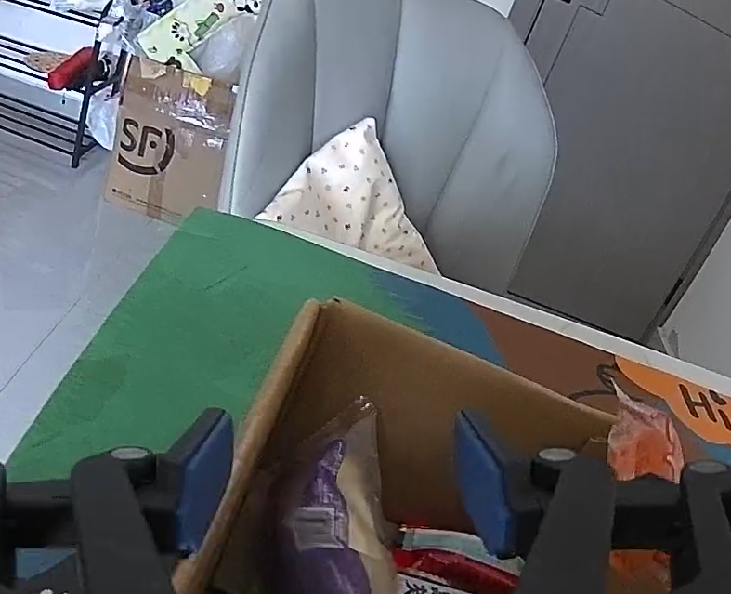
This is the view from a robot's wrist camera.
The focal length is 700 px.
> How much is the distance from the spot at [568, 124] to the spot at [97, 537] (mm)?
Around 1875 mm.
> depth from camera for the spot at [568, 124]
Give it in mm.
Around 1786 mm.
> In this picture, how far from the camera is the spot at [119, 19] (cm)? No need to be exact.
Around 150 cm.
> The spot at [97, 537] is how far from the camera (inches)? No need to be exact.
Around 3 in.
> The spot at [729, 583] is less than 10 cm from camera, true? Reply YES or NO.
YES.
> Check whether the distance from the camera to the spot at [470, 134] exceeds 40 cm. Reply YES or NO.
YES.
